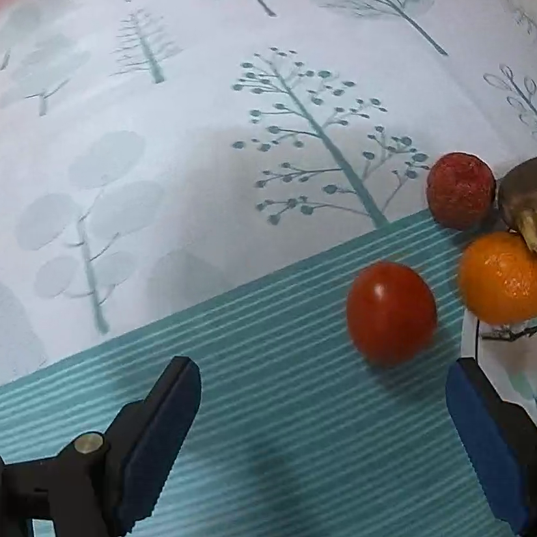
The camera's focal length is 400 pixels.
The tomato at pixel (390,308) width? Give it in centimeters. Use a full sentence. The tomato at pixel (390,308) is roughly 3.2 cm across.
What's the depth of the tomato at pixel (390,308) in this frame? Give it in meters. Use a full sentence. The distance from the camera to the tomato at pixel (390,308) is 0.130 m.
